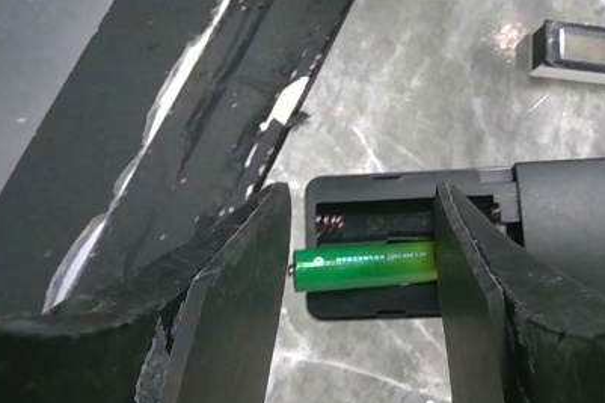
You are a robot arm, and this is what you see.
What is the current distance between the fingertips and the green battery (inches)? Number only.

0.7

